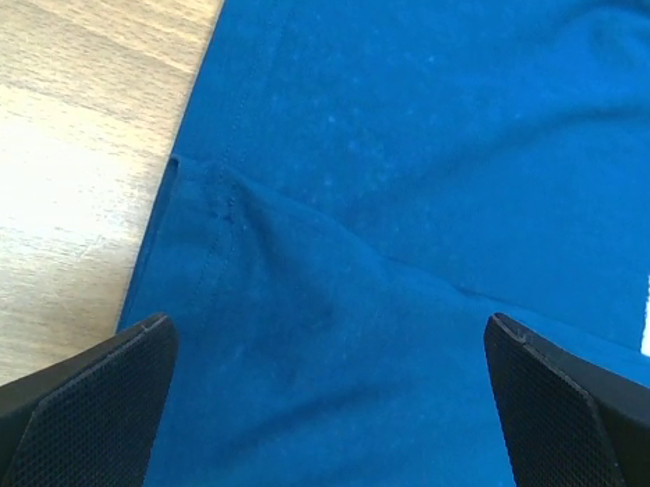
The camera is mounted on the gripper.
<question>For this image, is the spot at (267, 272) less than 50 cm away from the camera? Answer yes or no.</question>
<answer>yes</answer>
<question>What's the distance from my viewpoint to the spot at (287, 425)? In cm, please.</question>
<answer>Estimated at 21.4 cm.</answer>
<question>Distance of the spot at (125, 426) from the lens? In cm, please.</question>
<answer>It's 11.7 cm away.</answer>
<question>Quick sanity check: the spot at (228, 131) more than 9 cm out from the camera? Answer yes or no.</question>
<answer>yes</answer>
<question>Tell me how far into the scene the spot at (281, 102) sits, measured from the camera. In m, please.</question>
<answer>Looks like 0.219 m.</answer>
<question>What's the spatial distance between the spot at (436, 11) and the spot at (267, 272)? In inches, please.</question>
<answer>Around 5.6 in, point to point.</answer>
